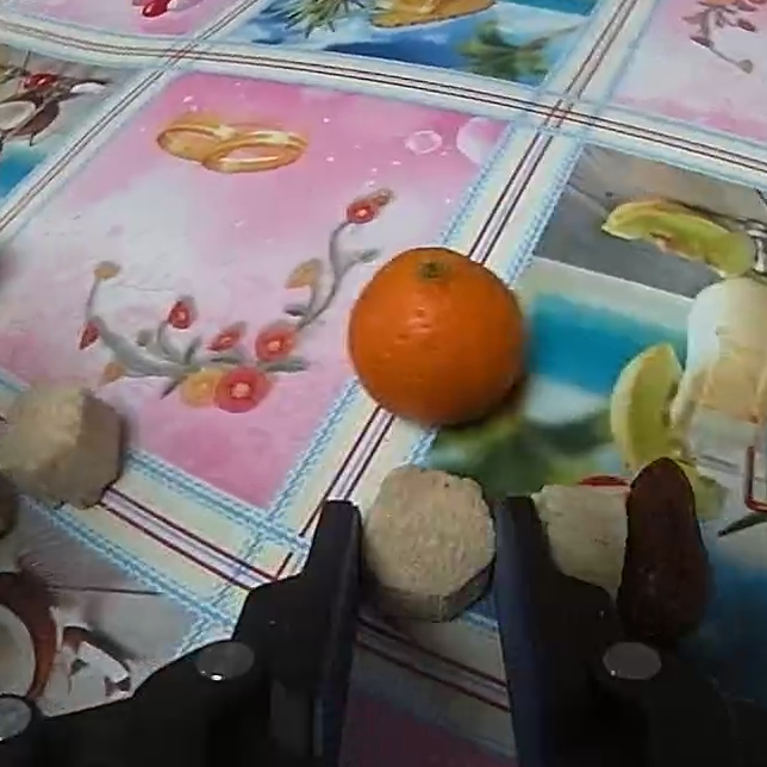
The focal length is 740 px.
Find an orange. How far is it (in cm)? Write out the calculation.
Position in the image: (432, 326)
Edge pixels: (358, 299), (518, 380)
Apparent size = sqrt((518 - 358)^2 + (380 - 299)^2) = 179 px
True size: about 3.3 cm
Distance = focal length * true size / apparent size = 740 * 3.3 / 179 = 13.6 cm
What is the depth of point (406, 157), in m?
0.20
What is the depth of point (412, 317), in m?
0.13
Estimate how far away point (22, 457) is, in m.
0.13
